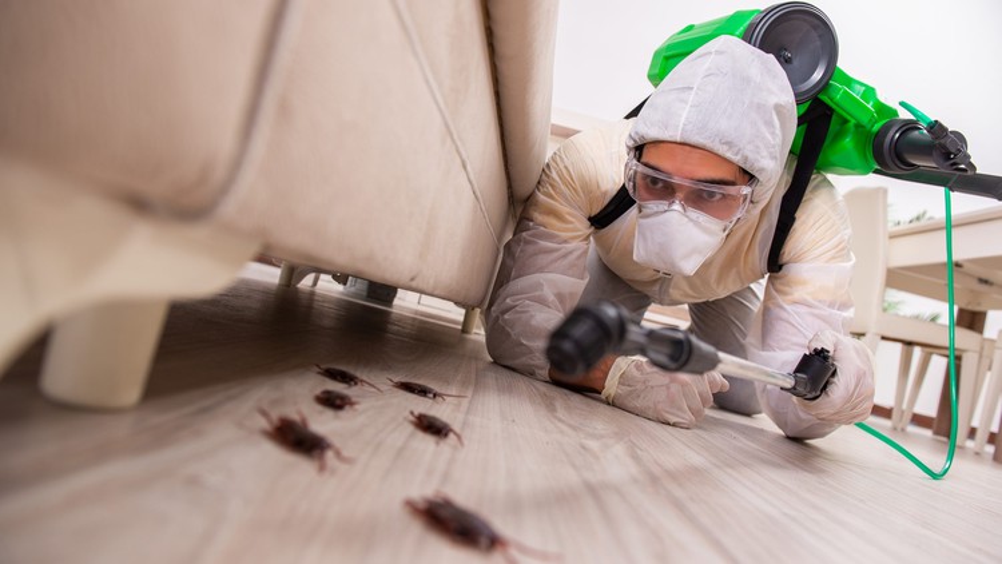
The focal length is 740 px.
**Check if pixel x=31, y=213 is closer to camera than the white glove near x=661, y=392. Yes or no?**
Yes.

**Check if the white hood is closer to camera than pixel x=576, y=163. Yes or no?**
Yes.

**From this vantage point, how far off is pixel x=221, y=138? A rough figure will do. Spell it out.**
Thirty-nine centimetres.

